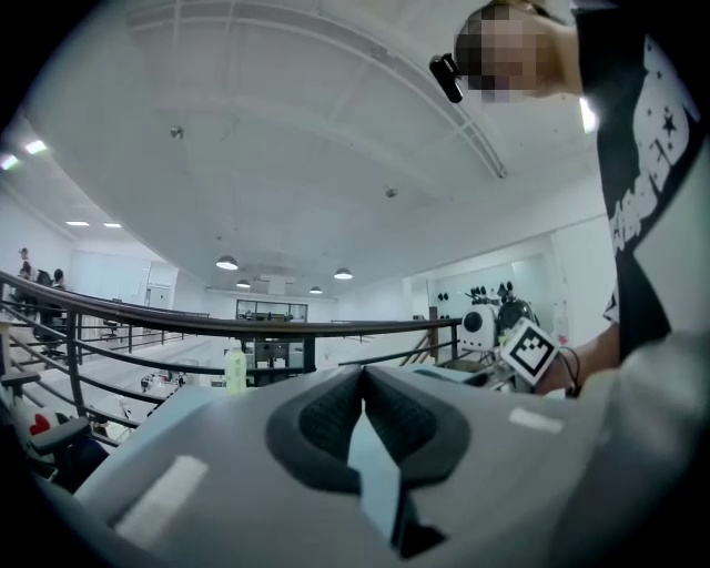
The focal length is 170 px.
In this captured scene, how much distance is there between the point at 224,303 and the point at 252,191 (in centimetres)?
479.3

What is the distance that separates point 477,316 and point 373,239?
4.177 metres

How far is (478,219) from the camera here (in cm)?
275.2

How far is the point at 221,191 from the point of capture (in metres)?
2.568

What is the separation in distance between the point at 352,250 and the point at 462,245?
3487 millimetres

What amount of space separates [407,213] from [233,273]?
6571 mm

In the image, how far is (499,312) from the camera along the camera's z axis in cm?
119.5

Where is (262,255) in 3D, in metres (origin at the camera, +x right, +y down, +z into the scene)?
(-3.431, -0.971, 5.408)

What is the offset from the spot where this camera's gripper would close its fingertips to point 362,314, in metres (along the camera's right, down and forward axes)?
(0.098, 1.091, 5.889)

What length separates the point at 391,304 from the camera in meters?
5.017

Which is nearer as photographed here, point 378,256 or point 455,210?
point 455,210

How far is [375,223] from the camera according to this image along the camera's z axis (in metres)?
4.309

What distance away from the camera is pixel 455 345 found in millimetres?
1460

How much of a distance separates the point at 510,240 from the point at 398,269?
8.757 feet

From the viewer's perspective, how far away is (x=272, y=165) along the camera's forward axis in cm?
239.2

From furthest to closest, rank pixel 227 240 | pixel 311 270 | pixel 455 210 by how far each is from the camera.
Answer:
pixel 311 270 → pixel 227 240 → pixel 455 210

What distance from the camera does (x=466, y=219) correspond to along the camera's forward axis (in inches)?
116.65

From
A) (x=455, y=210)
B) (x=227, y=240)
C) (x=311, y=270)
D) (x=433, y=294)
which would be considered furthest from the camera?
(x=311, y=270)

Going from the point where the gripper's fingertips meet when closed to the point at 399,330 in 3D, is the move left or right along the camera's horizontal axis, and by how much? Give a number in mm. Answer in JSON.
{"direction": "right", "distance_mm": 261}

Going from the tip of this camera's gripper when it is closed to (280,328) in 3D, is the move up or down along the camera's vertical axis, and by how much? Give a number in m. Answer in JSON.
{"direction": "down", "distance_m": 0.155}

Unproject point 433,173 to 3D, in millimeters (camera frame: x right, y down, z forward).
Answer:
(1407, -2091, 2708)

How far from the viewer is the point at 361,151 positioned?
230.9 cm

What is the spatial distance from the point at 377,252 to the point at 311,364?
4552 millimetres

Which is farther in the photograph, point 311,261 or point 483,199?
point 311,261

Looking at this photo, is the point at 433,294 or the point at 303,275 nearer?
the point at 433,294

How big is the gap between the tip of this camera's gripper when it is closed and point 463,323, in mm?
1579

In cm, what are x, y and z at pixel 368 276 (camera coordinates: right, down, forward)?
(30.7, -20.1, 532.6)
